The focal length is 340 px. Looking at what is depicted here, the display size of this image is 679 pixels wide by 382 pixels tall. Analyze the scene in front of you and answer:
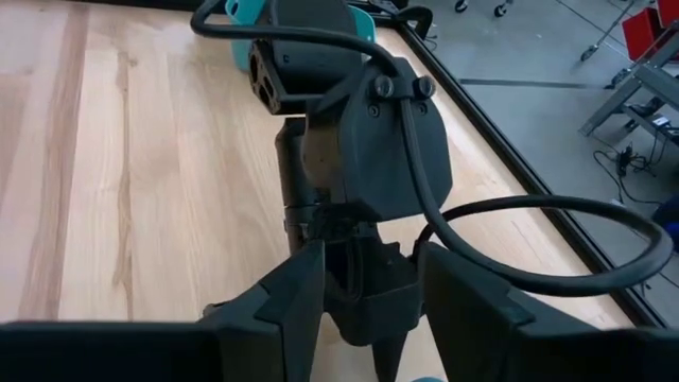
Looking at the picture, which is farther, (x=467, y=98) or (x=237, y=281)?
(x=467, y=98)

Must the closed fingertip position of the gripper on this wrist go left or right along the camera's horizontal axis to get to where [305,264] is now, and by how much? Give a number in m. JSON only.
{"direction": "left", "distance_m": 0.020}

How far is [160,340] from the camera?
0.112ft

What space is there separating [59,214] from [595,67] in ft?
15.264

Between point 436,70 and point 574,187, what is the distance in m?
1.984

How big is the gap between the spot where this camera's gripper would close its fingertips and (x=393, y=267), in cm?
9.6

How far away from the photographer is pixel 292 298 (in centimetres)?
6.6

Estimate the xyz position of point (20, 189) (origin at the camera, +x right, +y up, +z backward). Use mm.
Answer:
(-286, 4, -302)

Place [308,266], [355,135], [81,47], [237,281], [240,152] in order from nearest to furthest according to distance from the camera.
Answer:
[308,266]
[355,135]
[237,281]
[240,152]
[81,47]

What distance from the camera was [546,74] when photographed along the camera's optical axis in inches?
124.66

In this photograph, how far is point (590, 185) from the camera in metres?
2.196

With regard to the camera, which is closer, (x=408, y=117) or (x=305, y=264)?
(x=305, y=264)

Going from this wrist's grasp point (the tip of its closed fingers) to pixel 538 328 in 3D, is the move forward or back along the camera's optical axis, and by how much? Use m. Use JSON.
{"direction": "back", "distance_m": 0.053}

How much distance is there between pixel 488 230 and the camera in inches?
16.48

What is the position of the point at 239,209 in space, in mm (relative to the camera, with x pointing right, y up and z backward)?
(-104, -16, -347)

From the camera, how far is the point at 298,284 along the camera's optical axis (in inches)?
2.84

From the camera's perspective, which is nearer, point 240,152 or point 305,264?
point 305,264

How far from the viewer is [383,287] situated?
19.1cm

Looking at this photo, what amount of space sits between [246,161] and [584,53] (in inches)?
179.92

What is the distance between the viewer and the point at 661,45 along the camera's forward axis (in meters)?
3.118

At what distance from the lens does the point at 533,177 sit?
488mm

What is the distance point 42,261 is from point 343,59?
281 millimetres

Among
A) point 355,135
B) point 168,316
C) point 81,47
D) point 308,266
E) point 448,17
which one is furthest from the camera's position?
point 448,17

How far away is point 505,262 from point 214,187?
0.333 m

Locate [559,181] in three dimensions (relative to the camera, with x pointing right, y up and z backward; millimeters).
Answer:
(1356, 74, -2127)

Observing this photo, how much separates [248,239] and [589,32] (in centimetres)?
559.1

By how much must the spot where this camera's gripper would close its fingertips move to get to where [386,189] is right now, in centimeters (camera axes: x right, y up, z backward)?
(1.1, 2.1, -5.4)
